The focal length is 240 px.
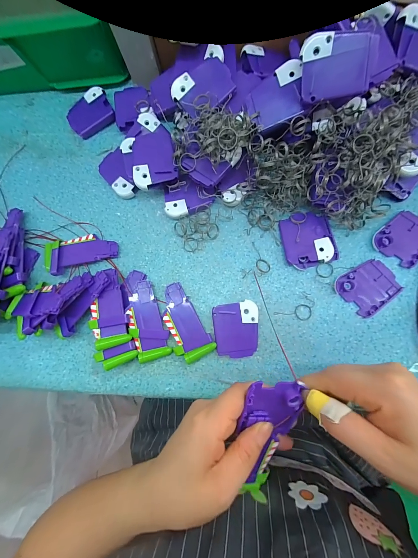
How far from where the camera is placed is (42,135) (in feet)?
1.102

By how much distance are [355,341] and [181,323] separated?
197 mm

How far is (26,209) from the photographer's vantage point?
1.049ft

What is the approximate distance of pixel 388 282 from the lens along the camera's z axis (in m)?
0.273

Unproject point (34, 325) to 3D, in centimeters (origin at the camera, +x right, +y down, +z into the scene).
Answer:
(-19.1, 5.1, 26.5)

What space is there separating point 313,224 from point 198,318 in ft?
0.574

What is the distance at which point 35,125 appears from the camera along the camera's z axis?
338mm

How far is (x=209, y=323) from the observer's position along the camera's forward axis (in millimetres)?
285

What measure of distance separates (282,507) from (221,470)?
0.092 meters

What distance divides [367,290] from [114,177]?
0.332 metres

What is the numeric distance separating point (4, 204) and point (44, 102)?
15.5 centimetres

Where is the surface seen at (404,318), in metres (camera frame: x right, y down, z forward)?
(0.215, 0.043, 0.265)

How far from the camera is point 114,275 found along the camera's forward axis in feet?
0.946

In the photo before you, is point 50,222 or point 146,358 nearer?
point 146,358

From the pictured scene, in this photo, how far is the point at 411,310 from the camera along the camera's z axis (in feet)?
0.870

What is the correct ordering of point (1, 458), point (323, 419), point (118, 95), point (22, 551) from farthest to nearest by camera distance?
point (1, 458), point (118, 95), point (22, 551), point (323, 419)

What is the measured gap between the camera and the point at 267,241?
0.963 ft

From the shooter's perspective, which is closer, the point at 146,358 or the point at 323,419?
the point at 323,419

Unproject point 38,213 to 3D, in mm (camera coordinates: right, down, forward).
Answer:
(-225, -86, 320)

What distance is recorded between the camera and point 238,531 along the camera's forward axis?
0.190m

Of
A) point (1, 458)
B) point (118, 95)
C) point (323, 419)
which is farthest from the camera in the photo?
point (1, 458)

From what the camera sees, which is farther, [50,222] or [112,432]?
[112,432]

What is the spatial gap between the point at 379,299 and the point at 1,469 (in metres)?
0.973
